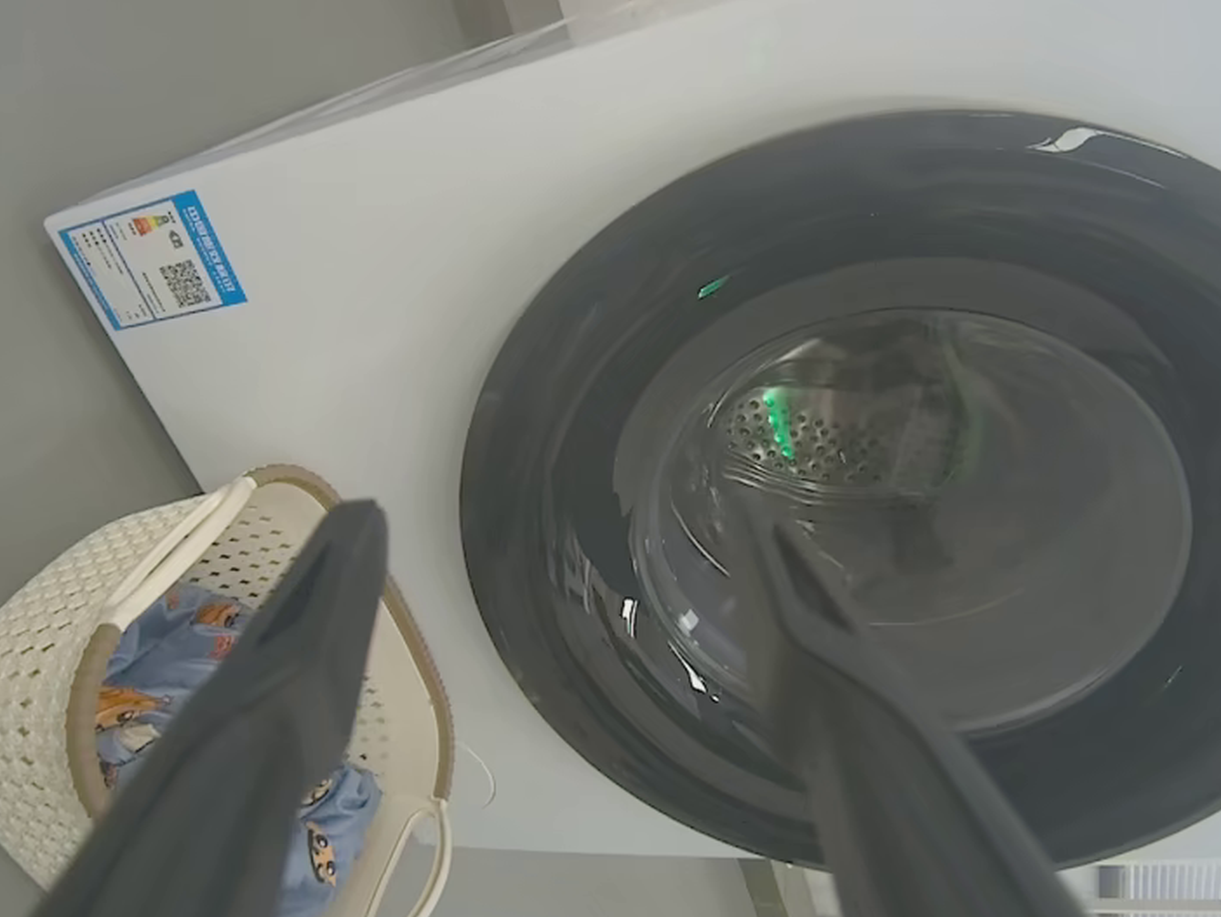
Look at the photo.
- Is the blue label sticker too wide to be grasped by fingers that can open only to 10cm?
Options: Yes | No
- No
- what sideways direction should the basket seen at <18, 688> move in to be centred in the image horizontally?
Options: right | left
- right
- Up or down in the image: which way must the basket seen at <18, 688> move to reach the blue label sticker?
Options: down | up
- up
